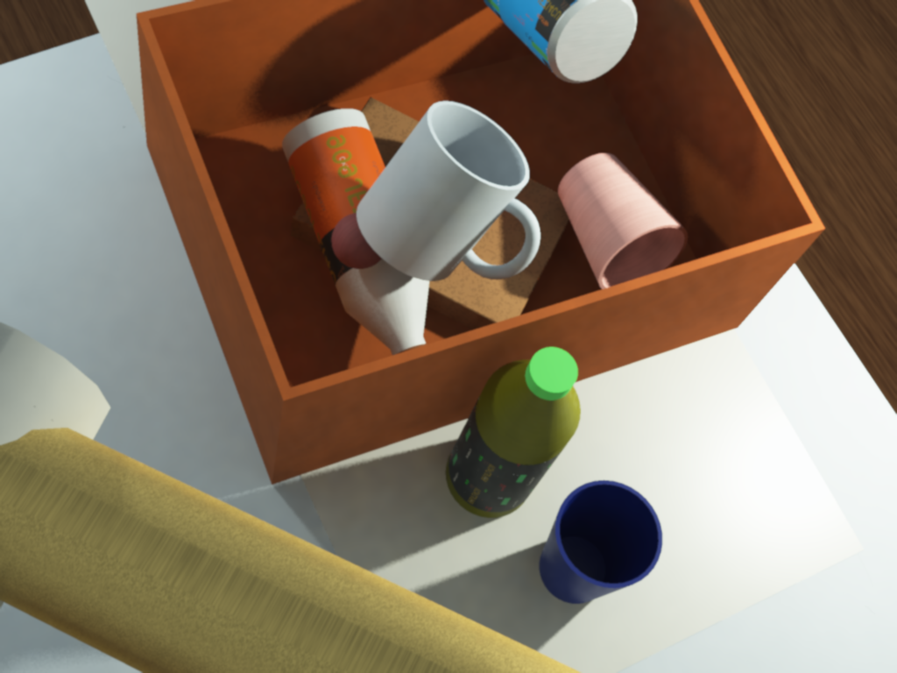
Point (667, 22) lies at roughly 1.028 metres from the camera.
Measured point to point, the bottle at (335, 192) and the cup at (600, 542) are 0.322 metres apart.
From the look of it, the ball at (352, 244) is 0.915 metres from the camera.
